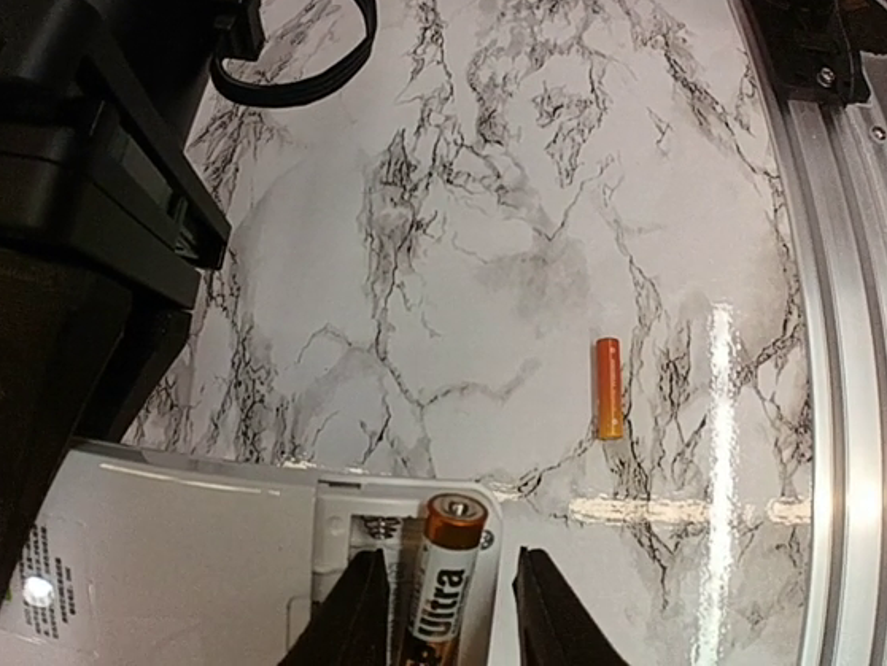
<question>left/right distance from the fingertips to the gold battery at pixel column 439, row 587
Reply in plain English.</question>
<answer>Laterally, the gold battery at pixel column 439, row 587 lies away from the gripper tips by 0.2 centimeters left.</answer>
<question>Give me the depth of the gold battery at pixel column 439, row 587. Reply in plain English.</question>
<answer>The gold battery at pixel column 439, row 587 has a depth from the camera of 8.0 centimeters.</answer>
